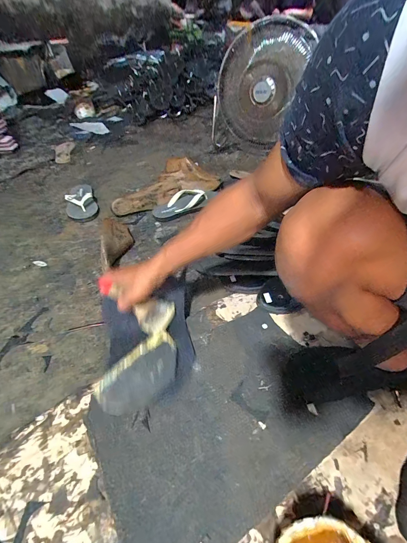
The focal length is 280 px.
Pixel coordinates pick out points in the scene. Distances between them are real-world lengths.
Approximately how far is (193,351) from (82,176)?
1018 millimetres

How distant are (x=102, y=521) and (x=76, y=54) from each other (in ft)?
9.111

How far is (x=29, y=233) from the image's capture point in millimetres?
923

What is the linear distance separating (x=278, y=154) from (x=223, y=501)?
1.575 ft

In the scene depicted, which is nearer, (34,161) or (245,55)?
(245,55)

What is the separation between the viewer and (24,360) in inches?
23.05

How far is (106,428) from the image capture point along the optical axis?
476mm

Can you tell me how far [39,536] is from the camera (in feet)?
1.273

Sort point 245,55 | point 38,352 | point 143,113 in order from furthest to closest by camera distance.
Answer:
point 143,113 → point 245,55 → point 38,352

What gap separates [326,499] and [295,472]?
0.051m

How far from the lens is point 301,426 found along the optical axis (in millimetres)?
474

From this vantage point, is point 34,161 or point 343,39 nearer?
point 343,39

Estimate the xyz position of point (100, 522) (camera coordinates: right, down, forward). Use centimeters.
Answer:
(-14.5, 35.4, 39.3)

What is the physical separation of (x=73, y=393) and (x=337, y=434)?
0.466 m

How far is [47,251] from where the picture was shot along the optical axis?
867mm

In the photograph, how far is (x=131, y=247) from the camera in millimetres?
823

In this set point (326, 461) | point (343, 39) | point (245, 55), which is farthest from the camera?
point (245, 55)

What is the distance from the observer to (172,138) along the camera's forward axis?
1447 millimetres

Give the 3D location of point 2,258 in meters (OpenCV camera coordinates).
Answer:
(-0.596, -0.038, 0.828)

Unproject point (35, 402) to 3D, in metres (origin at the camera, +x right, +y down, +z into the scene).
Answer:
(-0.316, 0.245, 0.523)

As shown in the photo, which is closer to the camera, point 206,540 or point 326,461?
point 206,540

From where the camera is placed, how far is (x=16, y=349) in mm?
606

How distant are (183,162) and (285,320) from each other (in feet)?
2.465
